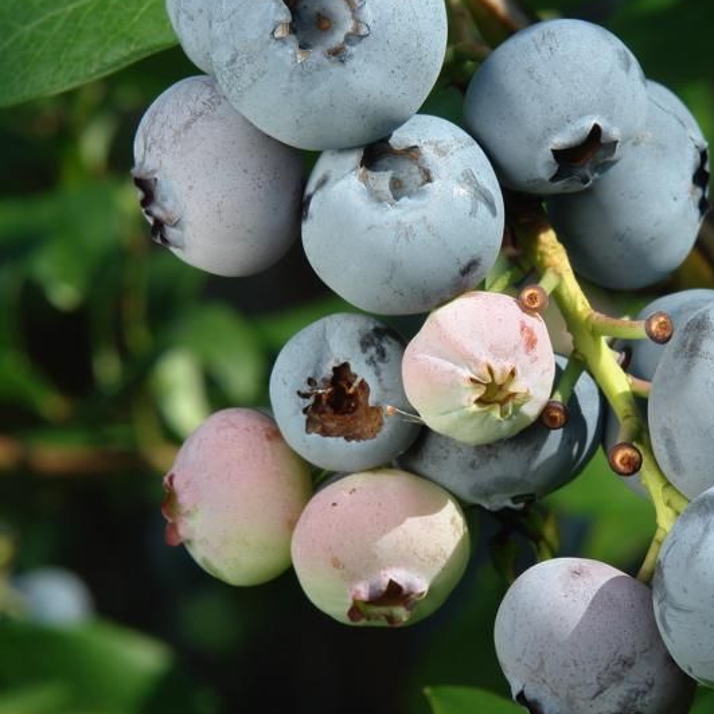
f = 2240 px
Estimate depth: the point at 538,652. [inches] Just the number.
5.8
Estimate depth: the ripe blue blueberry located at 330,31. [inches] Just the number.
5.7
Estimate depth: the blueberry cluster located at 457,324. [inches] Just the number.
5.7
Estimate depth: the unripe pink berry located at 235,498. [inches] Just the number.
6.2
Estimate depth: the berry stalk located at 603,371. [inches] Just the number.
5.9
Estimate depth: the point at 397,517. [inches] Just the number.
6.0
